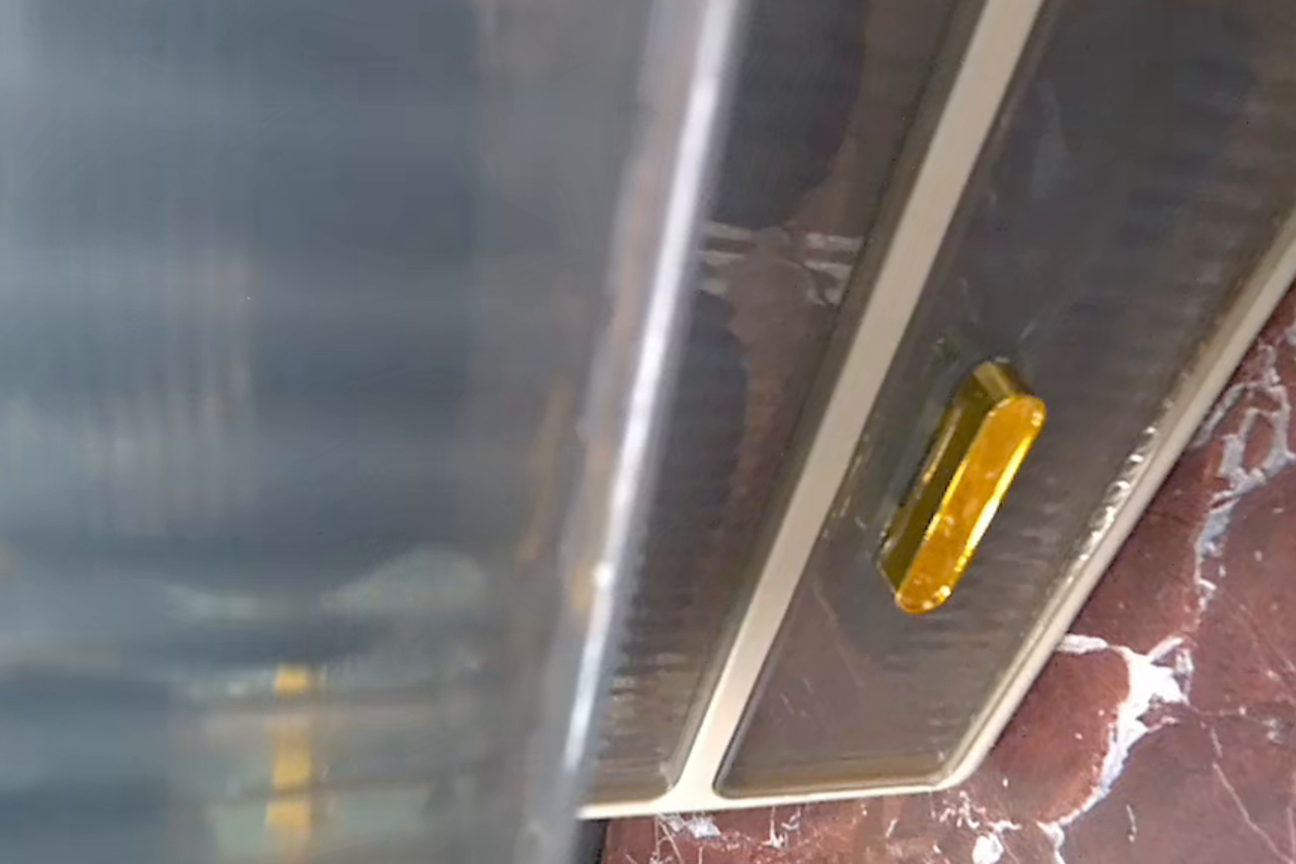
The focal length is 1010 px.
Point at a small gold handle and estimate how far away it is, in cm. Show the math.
Position in the image: (992, 423)
Edges: (896, 601), (1016, 376)
Span in the image = √((1016 − 896)² + (601 − 376)²) = 255 px
Physical span ≈ 4.7 cm
Distance from the camera = focal length × physical span ÷ span in the image = 1010 × 4.7 ÷ 255 = 18.6 cm
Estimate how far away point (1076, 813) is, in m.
0.235
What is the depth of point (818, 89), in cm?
14.6
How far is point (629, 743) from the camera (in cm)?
22.1
